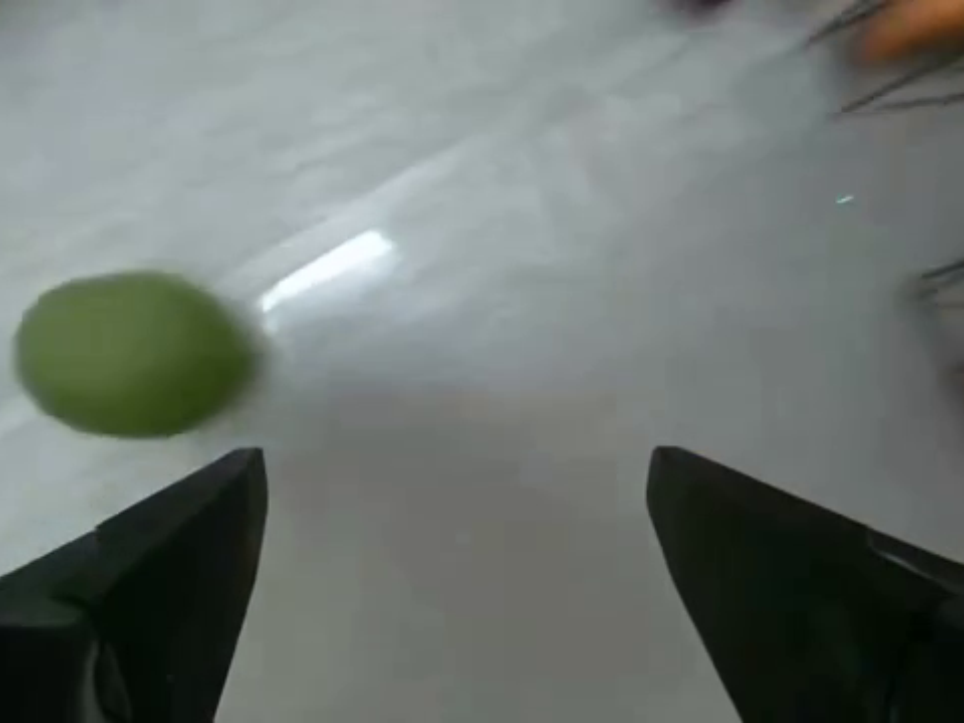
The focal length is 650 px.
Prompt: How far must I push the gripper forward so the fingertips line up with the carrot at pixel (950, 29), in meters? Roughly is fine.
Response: 0.13 m

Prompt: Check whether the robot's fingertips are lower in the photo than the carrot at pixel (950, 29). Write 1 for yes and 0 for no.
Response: 1

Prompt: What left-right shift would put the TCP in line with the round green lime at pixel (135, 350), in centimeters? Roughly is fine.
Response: left 7 cm

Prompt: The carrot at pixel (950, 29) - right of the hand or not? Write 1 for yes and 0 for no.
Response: 1

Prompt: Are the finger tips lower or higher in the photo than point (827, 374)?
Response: lower

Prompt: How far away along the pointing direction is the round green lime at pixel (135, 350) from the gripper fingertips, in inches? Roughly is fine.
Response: 2 in

